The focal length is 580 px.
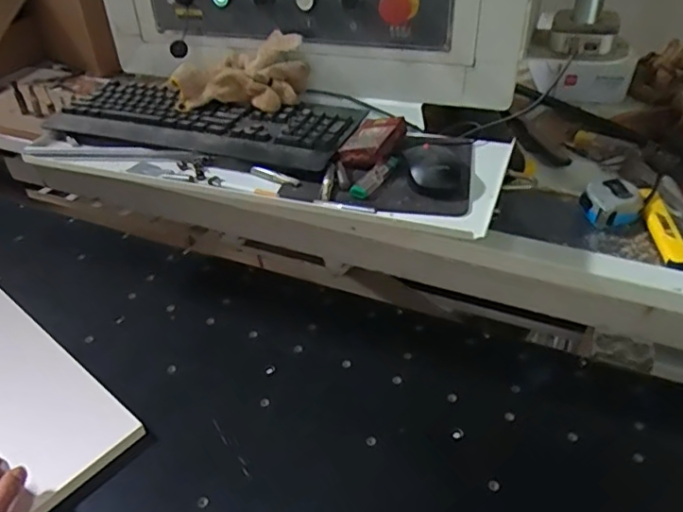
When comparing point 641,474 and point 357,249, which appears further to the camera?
point 357,249

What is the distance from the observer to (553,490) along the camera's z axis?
632 millimetres

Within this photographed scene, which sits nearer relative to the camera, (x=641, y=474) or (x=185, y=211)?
(x=641, y=474)

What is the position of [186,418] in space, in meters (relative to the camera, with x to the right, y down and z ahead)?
(-0.195, 0.203, 0.712)

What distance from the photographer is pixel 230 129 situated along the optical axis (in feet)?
2.51

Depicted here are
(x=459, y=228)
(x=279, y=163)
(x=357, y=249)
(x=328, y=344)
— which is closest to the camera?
(x=459, y=228)

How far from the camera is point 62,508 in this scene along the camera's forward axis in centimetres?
61.8

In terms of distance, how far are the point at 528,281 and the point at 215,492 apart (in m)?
0.74

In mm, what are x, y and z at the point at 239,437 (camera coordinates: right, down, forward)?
(-124, 220, 689)

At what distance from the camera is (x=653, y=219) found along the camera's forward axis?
75.0 centimetres

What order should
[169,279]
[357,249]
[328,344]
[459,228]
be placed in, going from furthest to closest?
[357,249], [169,279], [328,344], [459,228]

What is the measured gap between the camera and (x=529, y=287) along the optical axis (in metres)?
1.15

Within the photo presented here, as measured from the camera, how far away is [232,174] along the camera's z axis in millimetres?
747

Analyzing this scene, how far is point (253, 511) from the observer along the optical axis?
0.62 metres

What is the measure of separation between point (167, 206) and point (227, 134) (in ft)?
2.08

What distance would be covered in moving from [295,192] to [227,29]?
0.987 feet

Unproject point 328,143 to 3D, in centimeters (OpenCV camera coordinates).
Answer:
(-1.8, -14.2, 72.8)

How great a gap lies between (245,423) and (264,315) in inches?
7.31

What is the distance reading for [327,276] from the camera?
1.35 meters

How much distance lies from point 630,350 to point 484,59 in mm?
648

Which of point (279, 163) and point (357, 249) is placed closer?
point (279, 163)

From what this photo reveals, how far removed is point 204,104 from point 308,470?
0.50 meters

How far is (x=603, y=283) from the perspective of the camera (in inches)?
27.83
